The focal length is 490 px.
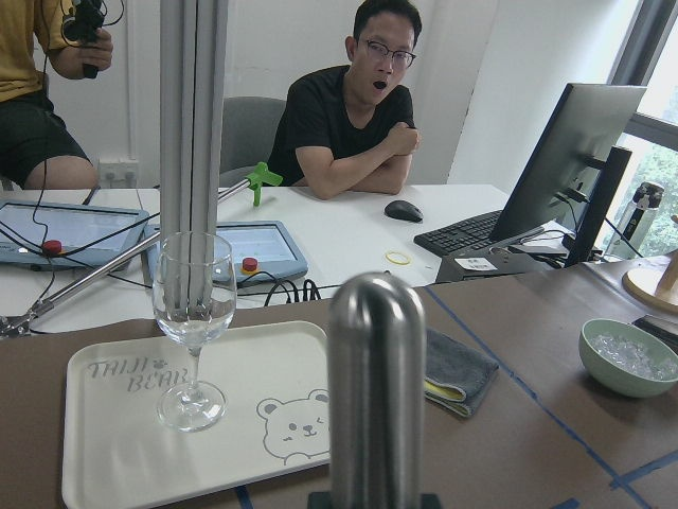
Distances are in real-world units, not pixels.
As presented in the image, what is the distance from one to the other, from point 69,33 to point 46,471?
92.2cm

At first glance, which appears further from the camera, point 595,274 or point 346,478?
point 595,274

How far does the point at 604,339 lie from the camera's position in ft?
2.406

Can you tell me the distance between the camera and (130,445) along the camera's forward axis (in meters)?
0.479

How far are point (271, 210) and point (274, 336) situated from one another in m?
0.655

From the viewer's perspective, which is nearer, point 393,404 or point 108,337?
point 393,404

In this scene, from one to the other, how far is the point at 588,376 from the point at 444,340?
0.214 metres

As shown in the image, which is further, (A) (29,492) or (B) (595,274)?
(B) (595,274)

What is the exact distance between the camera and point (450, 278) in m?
1.028

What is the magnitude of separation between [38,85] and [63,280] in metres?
0.876

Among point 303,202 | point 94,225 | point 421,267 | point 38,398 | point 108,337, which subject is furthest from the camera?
point 303,202

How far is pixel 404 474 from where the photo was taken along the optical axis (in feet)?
0.340

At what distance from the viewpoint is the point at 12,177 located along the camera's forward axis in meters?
1.256

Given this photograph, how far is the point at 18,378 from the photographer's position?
1.734ft

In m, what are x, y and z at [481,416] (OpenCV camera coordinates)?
(0.172, 0.192, 0.597)

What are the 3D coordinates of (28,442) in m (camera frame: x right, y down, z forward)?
(-0.294, 0.175, 0.463)

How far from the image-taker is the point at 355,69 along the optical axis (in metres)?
1.370

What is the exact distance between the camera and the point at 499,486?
512mm

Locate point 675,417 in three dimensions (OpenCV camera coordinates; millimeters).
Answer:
(449, 214, 654)

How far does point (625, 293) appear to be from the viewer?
0.958m

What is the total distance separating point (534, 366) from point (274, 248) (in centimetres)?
56.5

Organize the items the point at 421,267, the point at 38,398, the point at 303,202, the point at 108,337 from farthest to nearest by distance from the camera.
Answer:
1. the point at 303,202
2. the point at 421,267
3. the point at 108,337
4. the point at 38,398

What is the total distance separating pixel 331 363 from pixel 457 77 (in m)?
2.404
